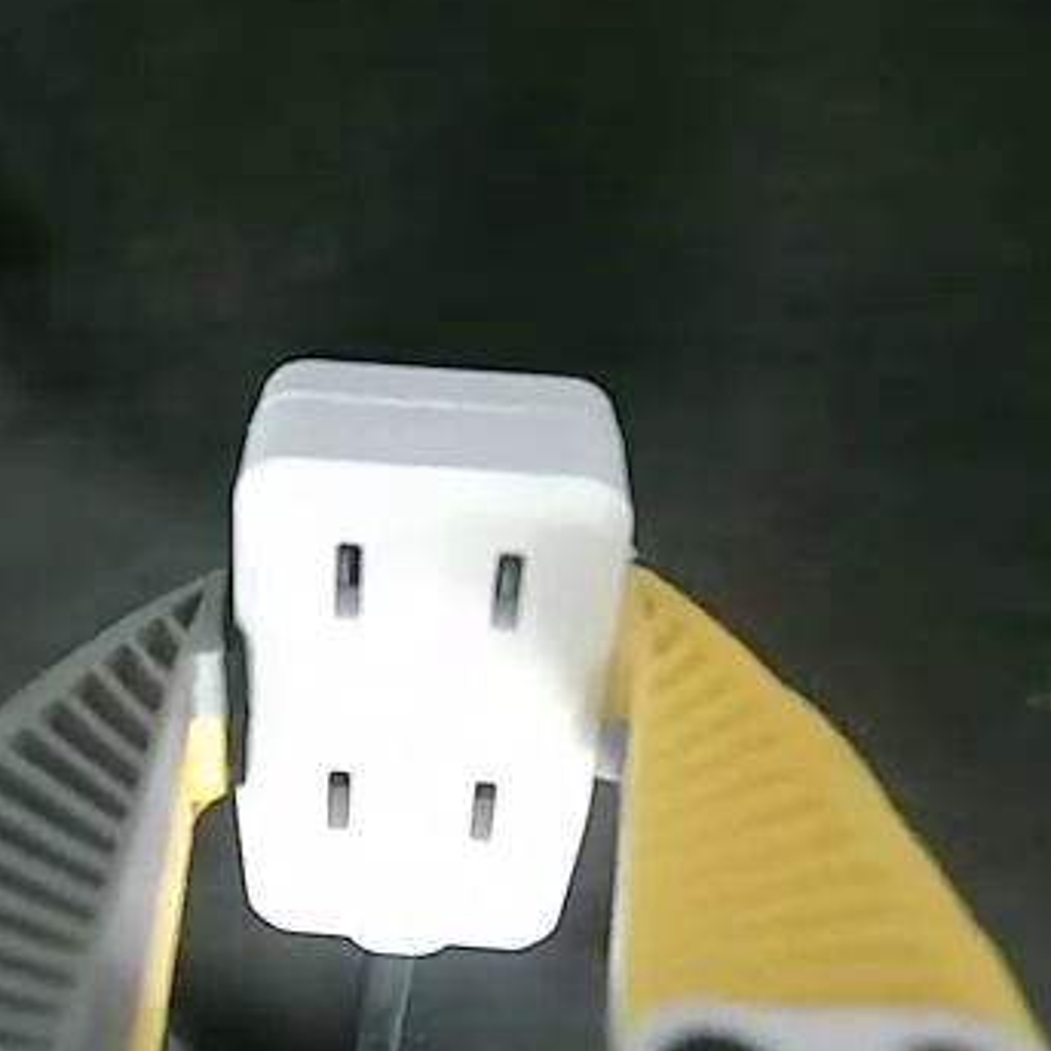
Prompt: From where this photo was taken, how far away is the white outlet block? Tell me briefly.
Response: Close to 10.5 centimetres.

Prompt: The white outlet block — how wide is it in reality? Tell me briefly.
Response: Roughly 3.0 centimetres.

